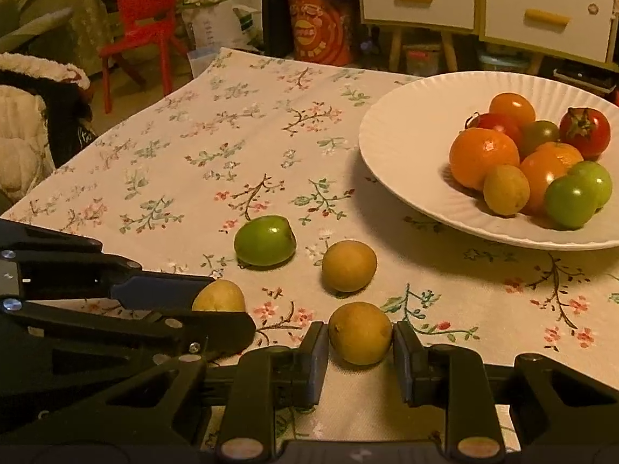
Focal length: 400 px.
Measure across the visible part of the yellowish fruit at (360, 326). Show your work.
Physical size ≈ 2.5 cm
Edges: (360, 302), (360, 365)
Size in the image = 365 − 302 = 63 px
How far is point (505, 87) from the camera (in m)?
0.301
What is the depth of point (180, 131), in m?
0.358
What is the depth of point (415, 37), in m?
1.182
